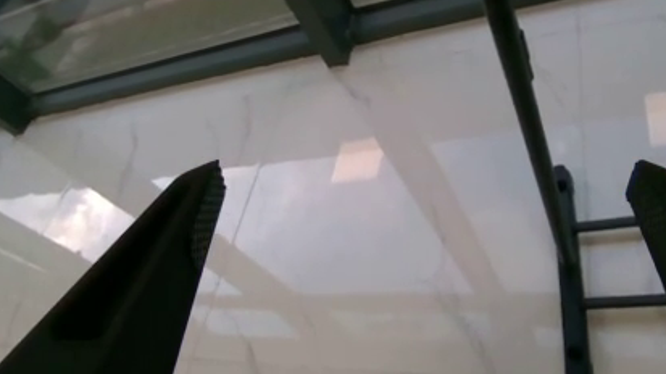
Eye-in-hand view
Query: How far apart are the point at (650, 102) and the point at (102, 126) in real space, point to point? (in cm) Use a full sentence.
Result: A straight line from the point at (650, 102) to the point at (102, 126) would be 164.2 cm long.
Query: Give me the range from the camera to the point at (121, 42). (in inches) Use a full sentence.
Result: The point at (121, 42) appears at a camera distance of 69.8 in.
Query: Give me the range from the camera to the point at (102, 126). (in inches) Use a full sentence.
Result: The point at (102, 126) lies at roughly 73.0 in from the camera.
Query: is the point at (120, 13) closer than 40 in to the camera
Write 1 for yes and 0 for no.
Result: 0
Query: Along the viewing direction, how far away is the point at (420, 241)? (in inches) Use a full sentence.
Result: From the lens, the point at (420, 241) is about 42.0 in away.
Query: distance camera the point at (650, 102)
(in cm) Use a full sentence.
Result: The z-distance from the camera to the point at (650, 102) is 98.6 cm.
